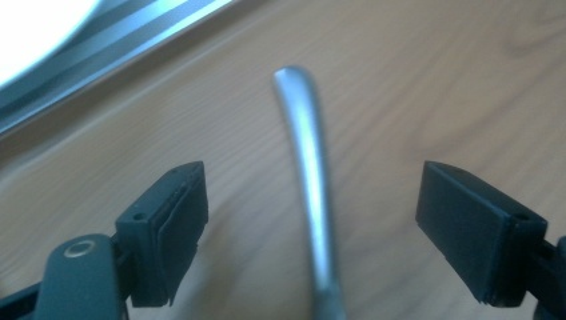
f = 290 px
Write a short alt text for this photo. A slim shiny metal handle on a wood-grain surface, seen between two dark gripper fingers.
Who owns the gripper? I can't tell from the photo who owns it.
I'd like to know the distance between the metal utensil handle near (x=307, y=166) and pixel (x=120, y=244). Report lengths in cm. 8.7
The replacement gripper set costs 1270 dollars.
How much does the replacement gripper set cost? It costs 1270 dollars.
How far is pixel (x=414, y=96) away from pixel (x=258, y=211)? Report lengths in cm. 10.4
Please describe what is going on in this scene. A long, thin, shiny metal piece that looks like a utensil handle lies on a brown wood-grain surface. Dark gripper fingers come in from the left and right edges. Part of a bright white rounded object and a bluish-grey strip show in the upper left corner.
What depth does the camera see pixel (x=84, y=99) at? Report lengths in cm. 13.2
